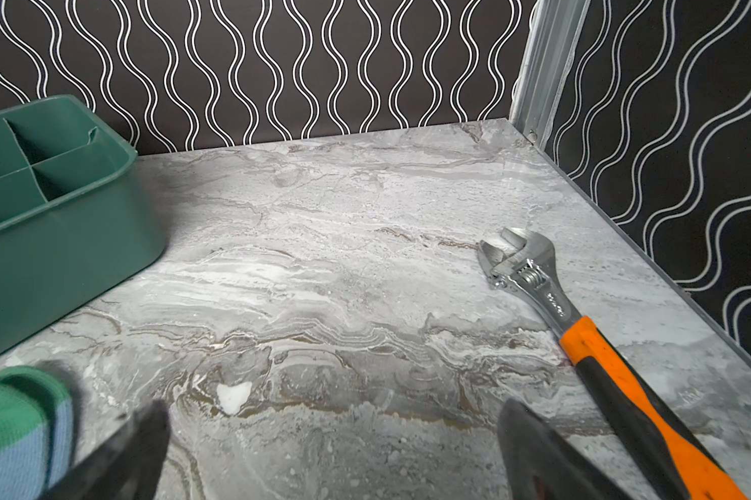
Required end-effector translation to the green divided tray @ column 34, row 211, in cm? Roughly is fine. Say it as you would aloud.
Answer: Left: eighteen centimetres, up: zero centimetres, forward: thirteen centimetres
